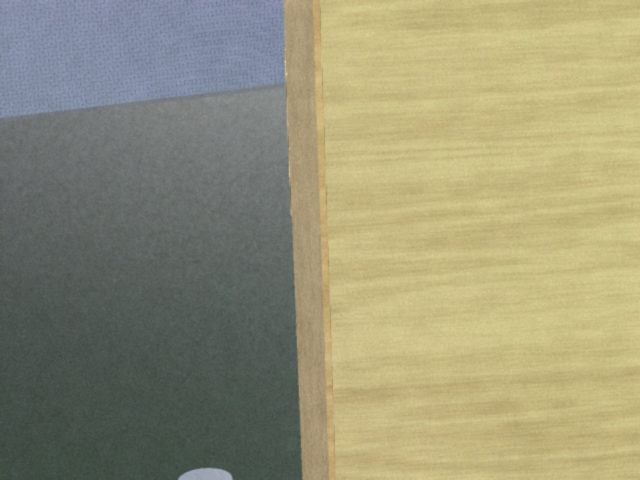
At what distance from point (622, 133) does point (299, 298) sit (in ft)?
0.974

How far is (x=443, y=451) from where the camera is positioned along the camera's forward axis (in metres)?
1.003

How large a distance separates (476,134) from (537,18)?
0.075 m

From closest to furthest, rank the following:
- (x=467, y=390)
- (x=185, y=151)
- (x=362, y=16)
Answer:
(x=362, y=16), (x=467, y=390), (x=185, y=151)

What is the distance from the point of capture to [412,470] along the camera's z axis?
100.4 centimetres

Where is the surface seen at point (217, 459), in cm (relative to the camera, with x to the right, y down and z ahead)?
(-10.8, 23.2, 171.1)

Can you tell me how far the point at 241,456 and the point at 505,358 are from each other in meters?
0.775

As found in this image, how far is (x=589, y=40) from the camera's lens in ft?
3.075

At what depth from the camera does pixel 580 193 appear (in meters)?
0.964

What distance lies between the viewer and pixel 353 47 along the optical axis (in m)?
0.924

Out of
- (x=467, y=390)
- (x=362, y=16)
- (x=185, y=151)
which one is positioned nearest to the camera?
(x=362, y=16)

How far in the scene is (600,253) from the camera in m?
0.976

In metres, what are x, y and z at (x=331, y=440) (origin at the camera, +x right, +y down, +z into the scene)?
(0.007, 0.123, 0.997)

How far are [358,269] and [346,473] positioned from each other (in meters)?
0.132

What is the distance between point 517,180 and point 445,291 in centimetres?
7.9

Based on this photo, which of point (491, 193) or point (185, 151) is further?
point (185, 151)

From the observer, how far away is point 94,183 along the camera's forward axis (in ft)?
5.170

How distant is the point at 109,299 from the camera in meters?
1.613

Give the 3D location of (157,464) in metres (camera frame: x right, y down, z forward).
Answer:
(-0.169, 0.233, 1.683)

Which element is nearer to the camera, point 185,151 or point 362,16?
point 362,16

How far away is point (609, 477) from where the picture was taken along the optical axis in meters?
1.020

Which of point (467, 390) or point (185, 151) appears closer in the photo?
point (467, 390)

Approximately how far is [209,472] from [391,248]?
0.567 ft
